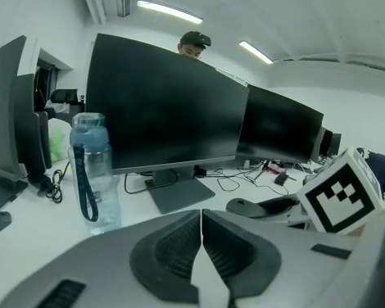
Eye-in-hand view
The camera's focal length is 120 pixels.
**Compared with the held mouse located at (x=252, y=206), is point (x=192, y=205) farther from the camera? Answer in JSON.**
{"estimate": true}

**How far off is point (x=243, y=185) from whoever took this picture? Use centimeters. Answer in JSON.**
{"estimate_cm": 54.0}

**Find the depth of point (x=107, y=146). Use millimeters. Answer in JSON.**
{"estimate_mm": 202}

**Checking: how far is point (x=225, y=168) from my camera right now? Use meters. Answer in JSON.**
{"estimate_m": 0.693}

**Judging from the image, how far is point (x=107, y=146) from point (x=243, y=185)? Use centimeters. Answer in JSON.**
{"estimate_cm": 54.2}

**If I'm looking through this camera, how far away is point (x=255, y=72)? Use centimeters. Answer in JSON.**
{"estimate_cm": 320.9}

